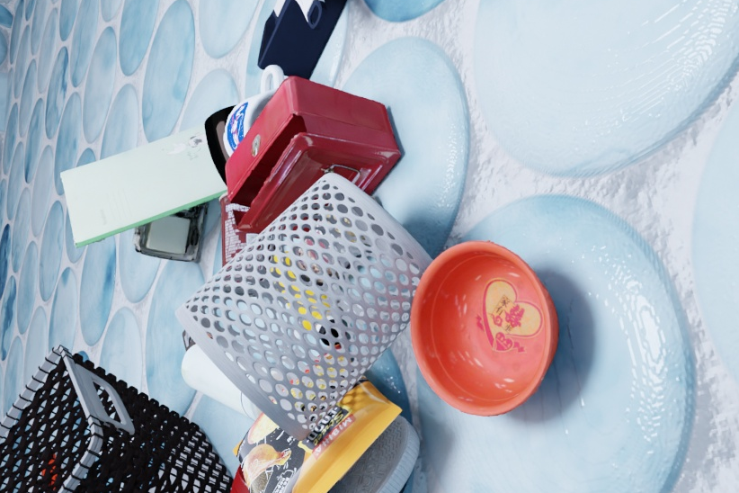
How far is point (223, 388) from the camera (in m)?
0.97
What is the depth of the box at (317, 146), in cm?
85.0
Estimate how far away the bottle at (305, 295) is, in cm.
89.7
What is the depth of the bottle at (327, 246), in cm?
84.6
